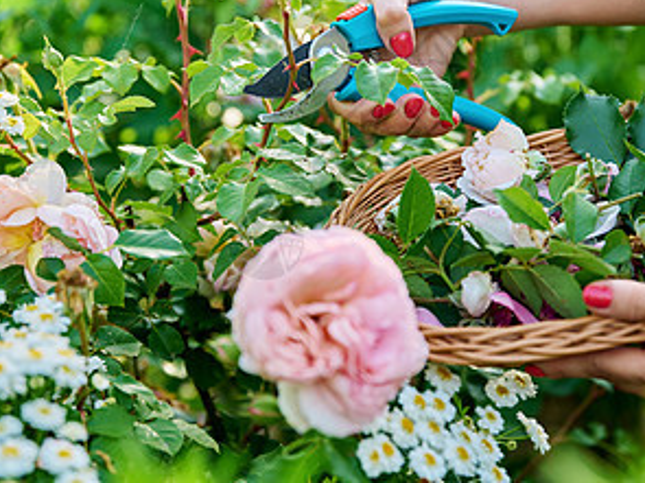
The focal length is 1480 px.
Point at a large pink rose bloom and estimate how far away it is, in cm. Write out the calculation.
Position in the image: (329, 328)
Edges: (287, 234), (370, 422)
Span in the image = sqrt((370 - 287)**2 + (422 - 234)**2) = 206 px
Physical span ~ 10.6 cm
Distance = focal length * physical span / span in the image = 1480 * 10.6 / 206 = 76.2 cm
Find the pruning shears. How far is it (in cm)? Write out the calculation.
Position in the image: (368, 40)
Edges: (245, 88), (514, 20)
Span in the image = sqrt((514 - 245)**2 + (88 - 20)**2) = 277 px
Physical span ~ 18.6 cm
Distance = focal length * physical span / span in the image = 1480 * 18.6 / 277 = 99.4 cm
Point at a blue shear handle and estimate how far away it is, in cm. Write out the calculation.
Position in the image: (429, 18)
Edges: (335, 27), (517, 12)
Span in the image = sqrt((517 - 335)**2 + (27 - 12)**2) = 183 px
Physical span ~ 12.5 cm
Distance = focal length * physical span / span in the image = 1480 * 12.5 / 183 = 101.1 cm
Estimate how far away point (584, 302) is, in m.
0.853
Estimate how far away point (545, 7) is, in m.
1.116
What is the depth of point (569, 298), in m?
0.860
